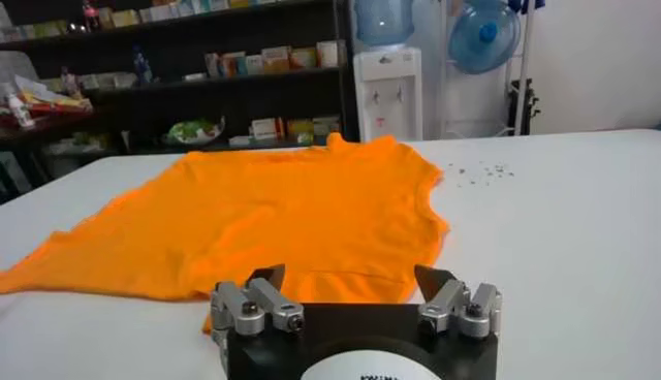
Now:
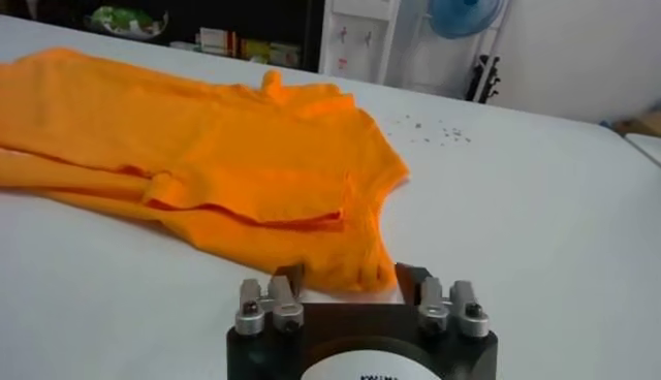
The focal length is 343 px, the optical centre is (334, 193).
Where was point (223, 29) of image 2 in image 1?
[270, 117]
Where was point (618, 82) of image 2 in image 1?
out of view
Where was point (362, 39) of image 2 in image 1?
[393, 96]
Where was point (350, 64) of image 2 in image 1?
[388, 120]
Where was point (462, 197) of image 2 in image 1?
[515, 228]
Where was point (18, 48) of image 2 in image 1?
[138, 179]
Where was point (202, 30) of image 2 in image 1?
[254, 122]
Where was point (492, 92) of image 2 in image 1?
[533, 112]
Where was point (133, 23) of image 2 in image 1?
[199, 131]
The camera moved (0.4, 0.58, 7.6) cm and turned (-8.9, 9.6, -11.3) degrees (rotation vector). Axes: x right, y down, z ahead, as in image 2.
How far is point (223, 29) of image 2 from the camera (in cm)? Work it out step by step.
In image 1: (270, 117)
Lens distortion: small
Corrected for the turn = (270, 117) rotated by (8.9, -9.6, 11.3) degrees = (227, 36)
Disparity in y = 36 - 29 = 7 px, too small to triangulate
Estimated depth ≈ 176.7 cm
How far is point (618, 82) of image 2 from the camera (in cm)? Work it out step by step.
In image 1: out of view, so can't triangulate
Estimated depth ≈ 167.4 cm
